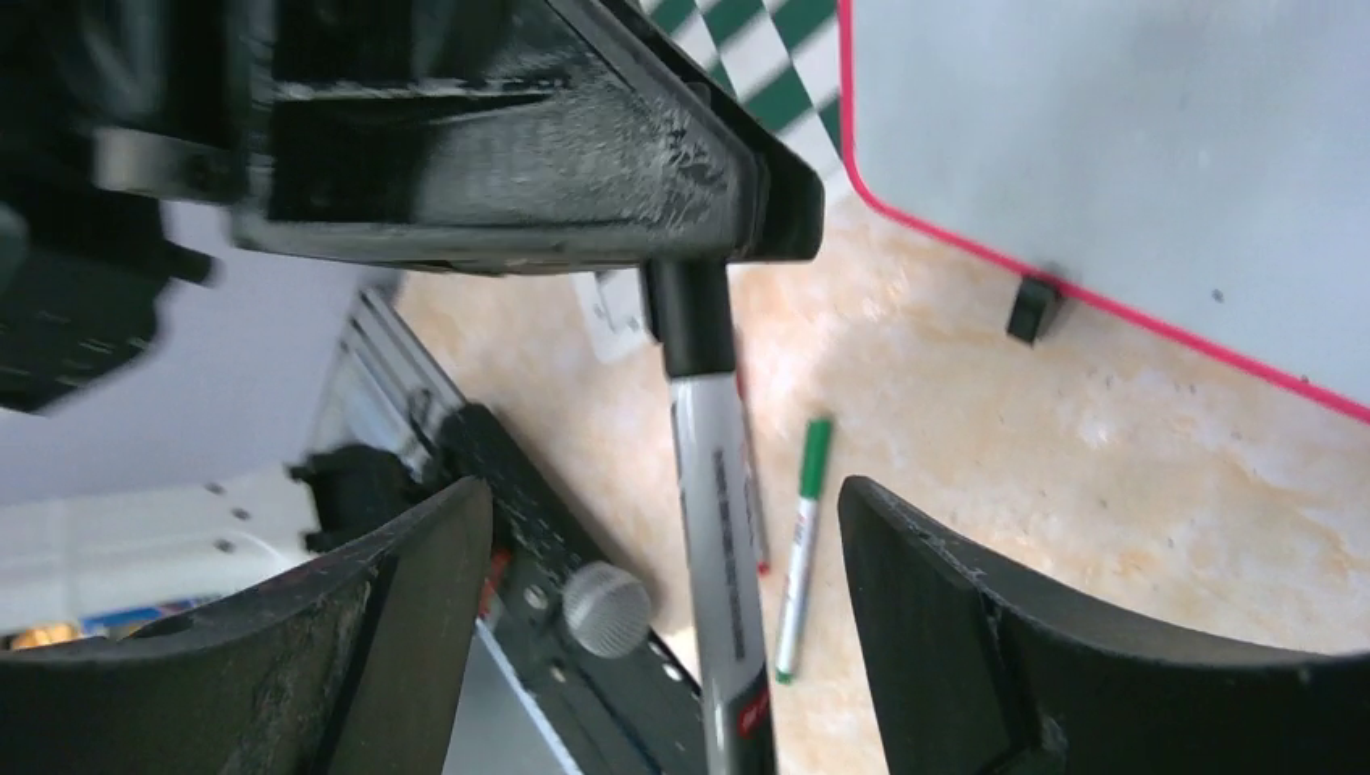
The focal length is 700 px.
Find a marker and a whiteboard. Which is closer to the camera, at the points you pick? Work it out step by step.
Marker: at (819, 427), depth ≈ 36.0 cm
Whiteboard: at (1125, 138), depth ≈ 22.1 cm
Compare the depths: 22.1 < 36.0
Answer: whiteboard
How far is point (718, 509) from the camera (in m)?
0.10
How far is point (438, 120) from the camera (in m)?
0.10
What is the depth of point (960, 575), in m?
0.09
